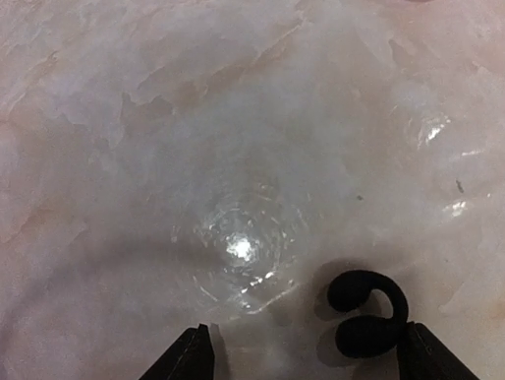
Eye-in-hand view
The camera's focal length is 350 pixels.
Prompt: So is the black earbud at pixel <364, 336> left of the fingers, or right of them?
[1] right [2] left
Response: [1]

